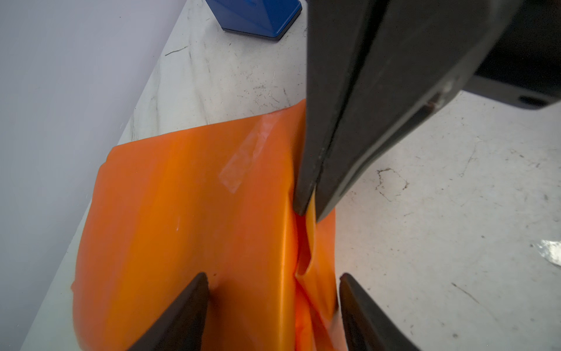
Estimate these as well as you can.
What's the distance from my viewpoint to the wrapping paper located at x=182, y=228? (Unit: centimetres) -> It's about 12.1 cm away.
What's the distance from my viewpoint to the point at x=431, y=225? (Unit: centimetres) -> It's about 13.2 cm away.
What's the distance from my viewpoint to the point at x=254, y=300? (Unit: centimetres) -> It's about 8.4 cm away.
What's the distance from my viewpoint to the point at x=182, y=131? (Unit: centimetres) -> It's about 15.4 cm away.
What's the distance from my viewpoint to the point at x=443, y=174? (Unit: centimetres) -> It's about 14.1 cm away.
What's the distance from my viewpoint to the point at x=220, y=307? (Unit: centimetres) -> It's about 9.2 cm away.
